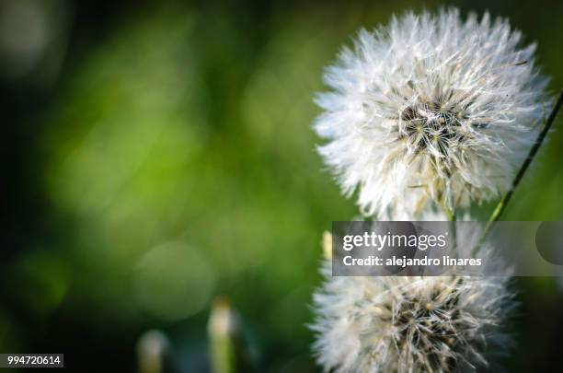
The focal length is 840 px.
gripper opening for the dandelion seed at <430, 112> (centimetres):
3.8
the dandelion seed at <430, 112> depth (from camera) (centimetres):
13.9
